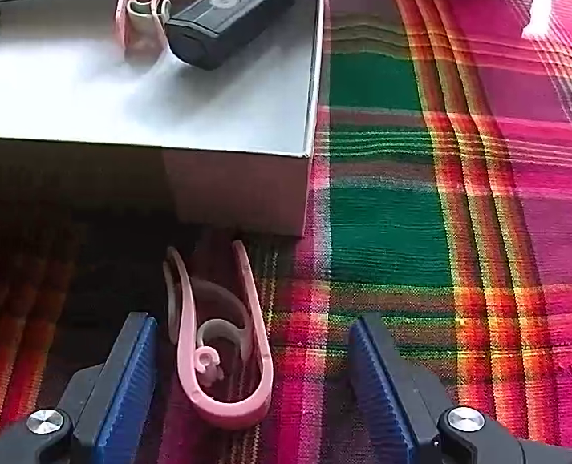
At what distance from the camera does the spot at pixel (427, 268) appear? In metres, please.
0.143
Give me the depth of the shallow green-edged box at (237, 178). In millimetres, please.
127
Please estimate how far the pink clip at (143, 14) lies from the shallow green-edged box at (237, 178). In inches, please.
4.5
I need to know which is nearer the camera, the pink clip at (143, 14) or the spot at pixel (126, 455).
spot at pixel (126, 455)
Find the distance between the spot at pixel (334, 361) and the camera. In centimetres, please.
12.7
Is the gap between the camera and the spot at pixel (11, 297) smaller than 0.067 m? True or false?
false
